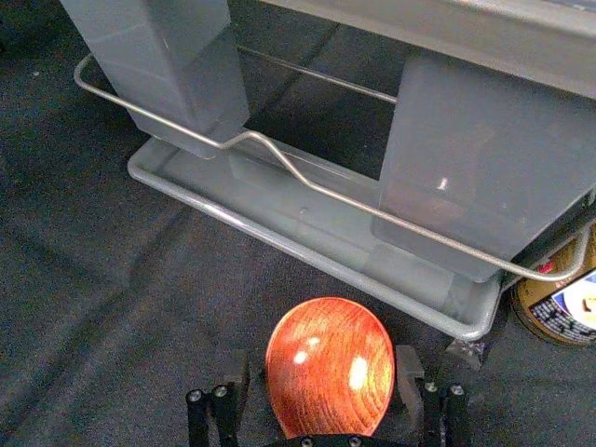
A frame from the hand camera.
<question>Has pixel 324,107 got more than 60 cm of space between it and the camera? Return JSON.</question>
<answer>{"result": false}</answer>
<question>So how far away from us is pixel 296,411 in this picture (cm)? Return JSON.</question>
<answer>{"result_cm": 16.6}</answer>
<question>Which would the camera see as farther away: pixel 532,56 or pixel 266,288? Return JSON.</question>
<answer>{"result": "pixel 266,288"}</answer>
